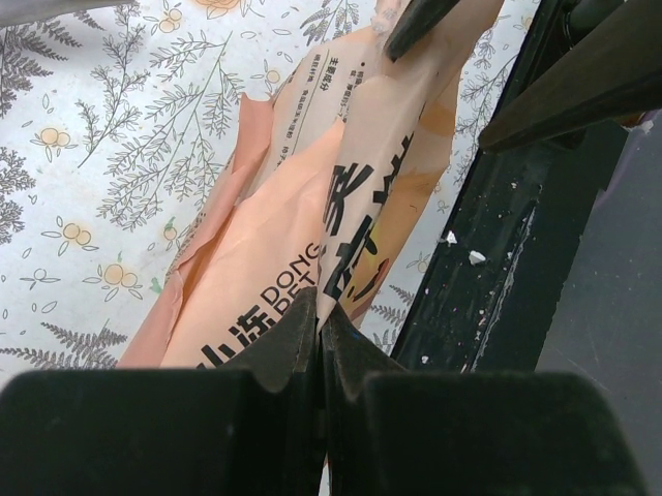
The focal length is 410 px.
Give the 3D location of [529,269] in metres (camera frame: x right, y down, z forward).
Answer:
(0.172, 0.015, 0.337)

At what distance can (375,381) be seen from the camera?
34 mm

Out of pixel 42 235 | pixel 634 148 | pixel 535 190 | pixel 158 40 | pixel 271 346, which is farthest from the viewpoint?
pixel 634 148

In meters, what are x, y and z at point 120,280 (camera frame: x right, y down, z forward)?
(-0.129, 0.018, 0.257)

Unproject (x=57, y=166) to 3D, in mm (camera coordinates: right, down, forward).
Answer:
(-166, -53, 251)

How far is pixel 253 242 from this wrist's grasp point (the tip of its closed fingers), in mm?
34

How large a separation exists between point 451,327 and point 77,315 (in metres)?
0.26

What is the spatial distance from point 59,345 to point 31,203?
8.9 cm

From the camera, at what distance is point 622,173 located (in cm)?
36.9

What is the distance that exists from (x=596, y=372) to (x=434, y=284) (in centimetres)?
17.4

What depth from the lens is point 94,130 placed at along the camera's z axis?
0.845ft

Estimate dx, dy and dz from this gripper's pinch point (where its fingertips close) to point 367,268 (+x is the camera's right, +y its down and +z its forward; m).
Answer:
(0.021, -0.011, 0.029)

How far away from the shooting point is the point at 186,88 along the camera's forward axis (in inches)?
10.76

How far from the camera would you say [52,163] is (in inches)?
9.86

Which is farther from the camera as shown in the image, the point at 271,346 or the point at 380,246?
the point at 380,246

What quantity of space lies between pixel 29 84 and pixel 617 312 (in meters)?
0.49

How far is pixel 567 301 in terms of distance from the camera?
34.6cm

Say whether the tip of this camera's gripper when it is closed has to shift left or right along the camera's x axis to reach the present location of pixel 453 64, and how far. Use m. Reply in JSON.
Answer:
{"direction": "right", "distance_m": 0.048}

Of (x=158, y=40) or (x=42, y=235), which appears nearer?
(x=42, y=235)

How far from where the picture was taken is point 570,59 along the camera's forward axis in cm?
12.6

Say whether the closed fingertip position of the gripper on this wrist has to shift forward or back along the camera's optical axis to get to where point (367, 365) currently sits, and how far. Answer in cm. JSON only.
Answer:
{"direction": "back", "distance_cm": 6.8}

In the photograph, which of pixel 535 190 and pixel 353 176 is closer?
pixel 353 176

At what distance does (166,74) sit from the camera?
0.887 feet

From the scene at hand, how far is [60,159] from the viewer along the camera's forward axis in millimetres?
252

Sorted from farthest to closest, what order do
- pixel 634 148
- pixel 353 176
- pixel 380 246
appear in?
1. pixel 634 148
2. pixel 380 246
3. pixel 353 176

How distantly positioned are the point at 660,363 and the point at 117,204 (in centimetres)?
47.4

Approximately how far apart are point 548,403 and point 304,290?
113 millimetres
